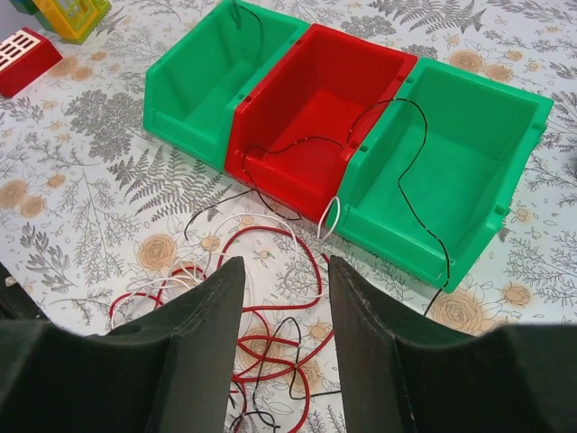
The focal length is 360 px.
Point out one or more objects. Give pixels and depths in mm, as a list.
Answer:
- red bin (352, 80): 393 mm

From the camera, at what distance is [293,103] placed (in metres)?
0.398

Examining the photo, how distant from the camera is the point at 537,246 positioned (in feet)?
1.051

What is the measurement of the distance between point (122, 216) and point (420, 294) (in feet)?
1.039

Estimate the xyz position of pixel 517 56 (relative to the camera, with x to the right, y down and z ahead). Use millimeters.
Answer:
(279, -201, 428)

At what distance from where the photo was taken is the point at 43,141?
1.486 feet

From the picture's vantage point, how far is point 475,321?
298 mm

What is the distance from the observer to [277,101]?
36.6cm

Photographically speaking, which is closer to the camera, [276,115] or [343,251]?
[343,251]

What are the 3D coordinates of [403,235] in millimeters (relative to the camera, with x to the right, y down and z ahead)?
(95, 13, 293)

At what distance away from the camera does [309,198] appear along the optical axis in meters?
0.323

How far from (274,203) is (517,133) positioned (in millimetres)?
236

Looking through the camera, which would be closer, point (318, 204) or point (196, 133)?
point (318, 204)

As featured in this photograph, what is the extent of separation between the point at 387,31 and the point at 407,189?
25.3cm

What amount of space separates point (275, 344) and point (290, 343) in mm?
14

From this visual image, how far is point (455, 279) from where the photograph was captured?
0.908 feet

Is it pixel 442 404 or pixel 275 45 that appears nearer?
pixel 442 404

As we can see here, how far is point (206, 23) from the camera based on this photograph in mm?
396
